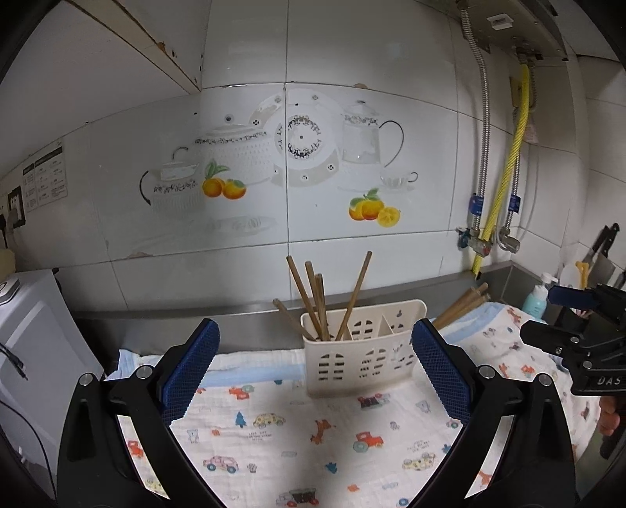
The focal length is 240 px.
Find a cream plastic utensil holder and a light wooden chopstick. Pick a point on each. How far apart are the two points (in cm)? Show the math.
Cream plastic utensil holder: at (379, 357), depth ≈ 31.8 cm
Light wooden chopstick: at (290, 263), depth ≈ 31.5 cm
Gap in the image plane ≈ 18.6 cm
Depth gap = 31.8 - 31.5 = 0.3 cm
Distance = √(gap in the image plane² + depth gap²) = √(18.6² + 0.3²) = 18.6 cm
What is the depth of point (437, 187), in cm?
40.9
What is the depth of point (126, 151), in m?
0.259
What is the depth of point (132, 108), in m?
0.235
